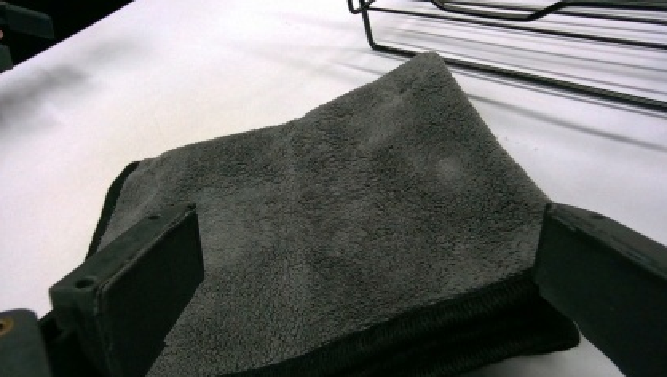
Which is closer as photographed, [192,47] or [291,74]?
[291,74]

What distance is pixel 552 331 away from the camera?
95mm

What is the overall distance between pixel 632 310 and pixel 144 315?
0.302ft

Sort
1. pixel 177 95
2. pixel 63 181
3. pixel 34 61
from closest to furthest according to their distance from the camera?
pixel 63 181
pixel 177 95
pixel 34 61

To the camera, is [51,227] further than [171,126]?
No

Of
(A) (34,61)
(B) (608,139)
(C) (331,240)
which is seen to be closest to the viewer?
(C) (331,240)

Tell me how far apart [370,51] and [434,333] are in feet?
0.752

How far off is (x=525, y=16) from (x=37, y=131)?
0.447 meters

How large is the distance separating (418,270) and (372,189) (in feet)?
0.141

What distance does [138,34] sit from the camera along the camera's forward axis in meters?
0.456

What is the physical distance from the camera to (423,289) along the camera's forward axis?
119 mm

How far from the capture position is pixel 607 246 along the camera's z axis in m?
0.067

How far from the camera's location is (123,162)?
0.876 feet

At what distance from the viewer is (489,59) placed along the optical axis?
228mm

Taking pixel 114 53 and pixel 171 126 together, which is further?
pixel 114 53

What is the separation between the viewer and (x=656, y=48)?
194 mm

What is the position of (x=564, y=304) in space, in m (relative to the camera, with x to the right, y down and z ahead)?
(0.054, 0.027, 0.080)

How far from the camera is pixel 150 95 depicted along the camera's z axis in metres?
0.329

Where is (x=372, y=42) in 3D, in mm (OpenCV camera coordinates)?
(31, -114, 270)

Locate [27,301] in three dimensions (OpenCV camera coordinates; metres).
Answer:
(-0.177, 0.065, 0.199)

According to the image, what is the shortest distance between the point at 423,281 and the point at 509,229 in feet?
0.117

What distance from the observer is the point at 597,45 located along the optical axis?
0.209 metres
